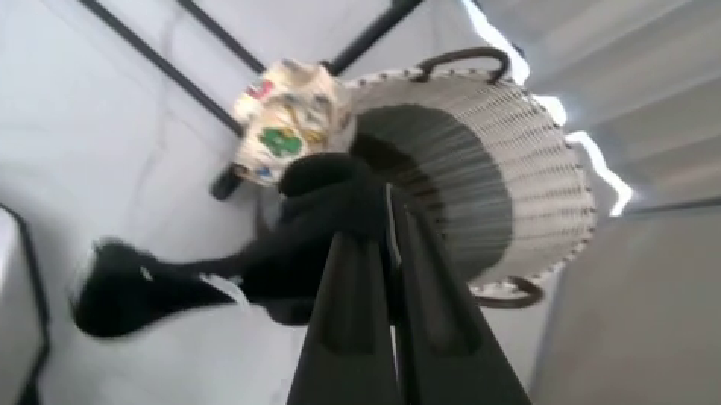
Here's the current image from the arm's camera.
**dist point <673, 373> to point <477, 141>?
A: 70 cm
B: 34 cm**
A

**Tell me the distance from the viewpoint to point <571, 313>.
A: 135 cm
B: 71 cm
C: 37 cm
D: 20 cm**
A

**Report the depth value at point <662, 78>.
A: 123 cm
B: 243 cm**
A

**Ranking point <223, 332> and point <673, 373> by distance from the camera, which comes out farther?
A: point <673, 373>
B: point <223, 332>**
A

